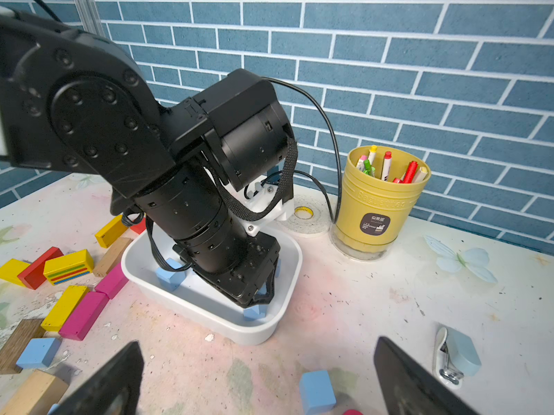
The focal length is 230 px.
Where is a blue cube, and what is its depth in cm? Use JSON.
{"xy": [316, 392], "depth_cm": 25.2}
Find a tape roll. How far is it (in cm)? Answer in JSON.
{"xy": [304, 216], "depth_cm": 50.5}
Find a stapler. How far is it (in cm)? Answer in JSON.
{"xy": [457, 355], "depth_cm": 26.6}
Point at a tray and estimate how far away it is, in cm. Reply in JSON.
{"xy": [251, 335], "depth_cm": 27.3}
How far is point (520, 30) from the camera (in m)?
0.329
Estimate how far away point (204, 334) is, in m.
0.324
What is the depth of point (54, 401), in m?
0.260
